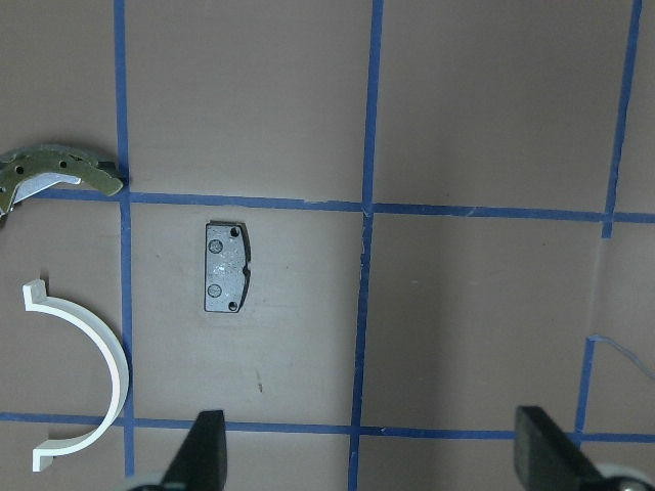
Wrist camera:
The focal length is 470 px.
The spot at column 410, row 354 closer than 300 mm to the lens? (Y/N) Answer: N
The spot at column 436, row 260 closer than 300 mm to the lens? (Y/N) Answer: N
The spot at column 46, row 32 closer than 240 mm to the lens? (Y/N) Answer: N
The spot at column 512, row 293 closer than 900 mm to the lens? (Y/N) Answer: Y
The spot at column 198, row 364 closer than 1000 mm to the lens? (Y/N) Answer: Y
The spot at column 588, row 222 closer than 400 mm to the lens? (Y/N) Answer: N
